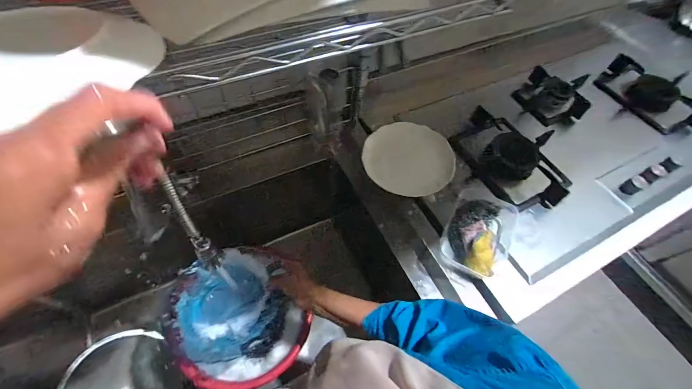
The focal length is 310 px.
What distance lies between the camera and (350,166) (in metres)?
0.724

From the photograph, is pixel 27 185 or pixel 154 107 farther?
pixel 154 107

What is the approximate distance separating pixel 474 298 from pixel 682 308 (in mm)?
1424

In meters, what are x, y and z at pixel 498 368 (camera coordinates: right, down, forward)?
(0.151, 0.172, 0.310)

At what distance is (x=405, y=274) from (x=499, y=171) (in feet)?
1.065

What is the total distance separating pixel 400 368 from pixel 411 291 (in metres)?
0.335

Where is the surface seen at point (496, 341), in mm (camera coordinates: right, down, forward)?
(166, 163, 347)

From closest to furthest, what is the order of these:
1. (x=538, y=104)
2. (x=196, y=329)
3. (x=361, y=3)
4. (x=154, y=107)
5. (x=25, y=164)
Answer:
(x=25, y=164) → (x=154, y=107) → (x=361, y=3) → (x=196, y=329) → (x=538, y=104)

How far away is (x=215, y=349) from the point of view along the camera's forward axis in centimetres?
51.8

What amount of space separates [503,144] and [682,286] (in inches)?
51.39

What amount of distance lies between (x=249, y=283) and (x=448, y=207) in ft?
1.397

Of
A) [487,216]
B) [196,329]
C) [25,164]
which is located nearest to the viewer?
[25,164]

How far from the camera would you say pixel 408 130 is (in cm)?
74.1

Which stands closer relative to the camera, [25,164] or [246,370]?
[25,164]

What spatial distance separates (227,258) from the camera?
63.3 cm

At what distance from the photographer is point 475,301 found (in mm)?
582

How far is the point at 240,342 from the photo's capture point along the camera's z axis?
0.526 meters

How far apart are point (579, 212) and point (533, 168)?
780 millimetres

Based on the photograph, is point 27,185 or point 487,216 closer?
point 27,185

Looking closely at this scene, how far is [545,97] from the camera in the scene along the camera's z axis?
2.767 ft

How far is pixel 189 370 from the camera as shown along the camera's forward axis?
0.586 meters

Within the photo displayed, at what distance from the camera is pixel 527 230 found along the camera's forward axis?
2.110 feet

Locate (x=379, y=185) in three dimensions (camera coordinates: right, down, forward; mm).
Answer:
(74, -19, 698)
